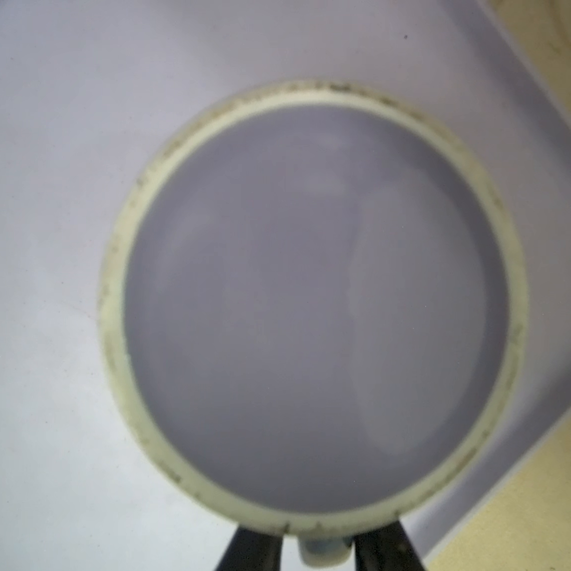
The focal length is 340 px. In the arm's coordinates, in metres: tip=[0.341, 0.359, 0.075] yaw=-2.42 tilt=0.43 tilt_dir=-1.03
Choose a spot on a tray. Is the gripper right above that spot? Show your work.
Tray: at (14, 111)
Where the gripper would land: (316, 488)
Gap right in the picture ≈ -0.111 m
Gap up in the picture ≈ 0.114 m
Picture right, in the arm's axes = (cos(yaw), sin(yaw)) = (cos(-2.42), sin(-2.42)) = (-0.751, -0.661)
Picture up, in the arm's axes = (-sin(yaw), cos(yaw)) = (0.661, -0.751)
Move = gap right × picture right + gap up × picture up = -0.111 × (-0.751, -0.661) + 0.114 × (0.661, -0.751) = (0.159, -0.012) m
New position = tip + move = (0.341, 0.359) + (0.159, -0.012) = (0.500, 0.347) m
Length of the move = √(0.159² + (-0.012)²) = 0.159 m
Lined up (within 0.02 m)? 0.159 ≥ 0.02, so no
